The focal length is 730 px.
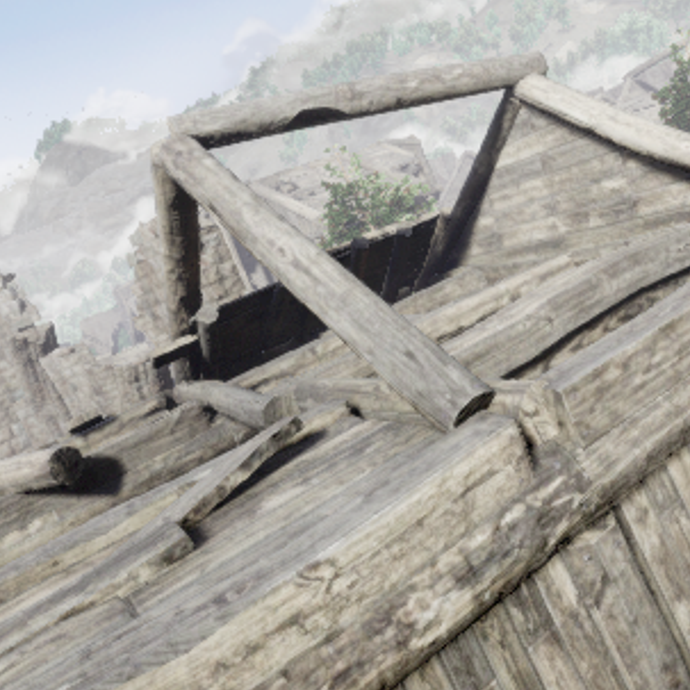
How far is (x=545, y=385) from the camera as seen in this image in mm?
4534

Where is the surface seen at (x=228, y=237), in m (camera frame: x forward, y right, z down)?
(32.93, -4.76, -4.75)

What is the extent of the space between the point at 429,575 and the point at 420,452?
0.92 m

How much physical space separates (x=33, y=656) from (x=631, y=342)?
12.6 ft

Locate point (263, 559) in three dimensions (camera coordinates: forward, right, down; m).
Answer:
(4.19, -0.40, 1.14)

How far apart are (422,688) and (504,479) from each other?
1165 mm

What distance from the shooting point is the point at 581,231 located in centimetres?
960

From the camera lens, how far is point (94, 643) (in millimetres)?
4110

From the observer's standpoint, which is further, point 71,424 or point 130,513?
point 71,424

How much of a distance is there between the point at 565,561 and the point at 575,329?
3.55 m

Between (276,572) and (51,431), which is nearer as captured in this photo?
(276,572)

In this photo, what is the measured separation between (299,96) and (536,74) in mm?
3390

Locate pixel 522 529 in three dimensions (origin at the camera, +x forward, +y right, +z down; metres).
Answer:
(4.10, 1.03, 1.04)

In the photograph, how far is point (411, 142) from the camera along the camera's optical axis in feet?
121

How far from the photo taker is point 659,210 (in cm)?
825

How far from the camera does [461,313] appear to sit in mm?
9109

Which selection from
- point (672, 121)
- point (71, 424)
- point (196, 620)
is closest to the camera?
point (196, 620)

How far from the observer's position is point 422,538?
396cm

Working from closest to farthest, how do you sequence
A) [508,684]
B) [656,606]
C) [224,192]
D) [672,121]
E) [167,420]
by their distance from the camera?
[508,684] < [656,606] < [224,192] < [167,420] < [672,121]

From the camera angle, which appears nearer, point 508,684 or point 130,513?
point 508,684

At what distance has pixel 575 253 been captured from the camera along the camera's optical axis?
967cm

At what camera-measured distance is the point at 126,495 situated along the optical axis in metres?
9.70

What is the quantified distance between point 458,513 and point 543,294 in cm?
383
